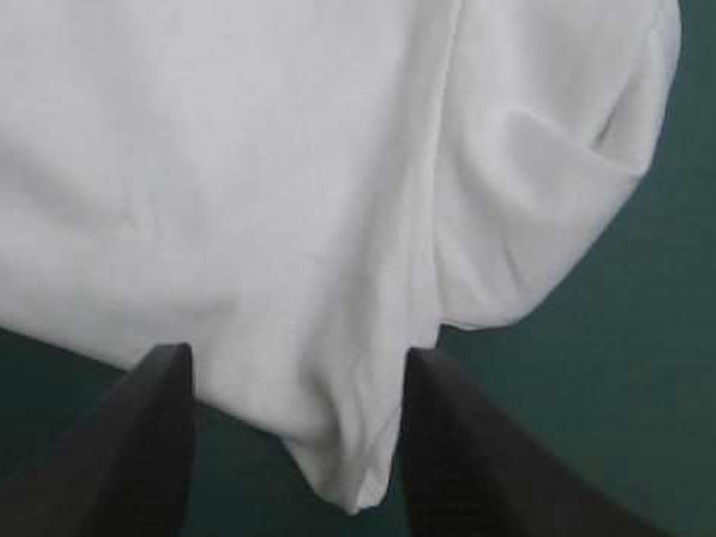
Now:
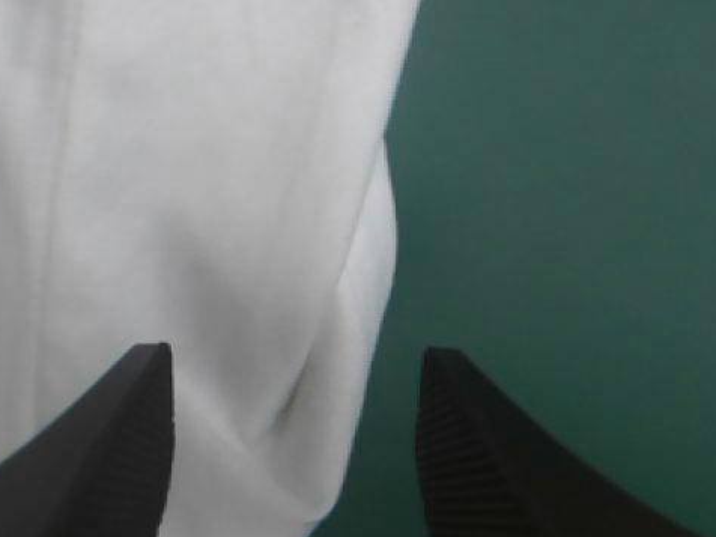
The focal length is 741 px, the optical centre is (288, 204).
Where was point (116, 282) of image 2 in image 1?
[501, 34]
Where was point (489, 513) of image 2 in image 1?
on the gripper
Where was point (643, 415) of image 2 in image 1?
out of view
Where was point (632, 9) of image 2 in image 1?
out of view
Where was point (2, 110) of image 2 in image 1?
out of view
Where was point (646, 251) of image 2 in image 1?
out of view
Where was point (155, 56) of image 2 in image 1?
out of view
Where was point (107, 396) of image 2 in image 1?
on the gripper
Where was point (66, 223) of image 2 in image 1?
out of view
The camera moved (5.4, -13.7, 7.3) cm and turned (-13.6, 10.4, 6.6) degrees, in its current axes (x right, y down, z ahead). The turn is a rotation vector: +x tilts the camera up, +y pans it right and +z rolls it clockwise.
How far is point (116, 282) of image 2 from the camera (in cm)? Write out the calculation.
Same point in image 1: (501, 34)
Lens distortion: small
With the camera's turn undone = (501, 34) rotated by (13.6, -10.4, -6.6) degrees = (341, -174)
Shift in y = -174 - 282 = -456 px
Pixels from centre = -174 - 204 = -378 px
Depth = (focal length · move down - pixels from centre · move ahead) / shift = (741 · (-13.7) - (-378) · 7.3) / (-456) = (-10151.7 - (-2759.4)) / (-456) = -7392.3 / (-456) = 16.2 cm
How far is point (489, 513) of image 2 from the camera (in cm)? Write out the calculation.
Same point in image 1: it moves with the camera, so can't triangulate
Depth ≈ 8.7 cm
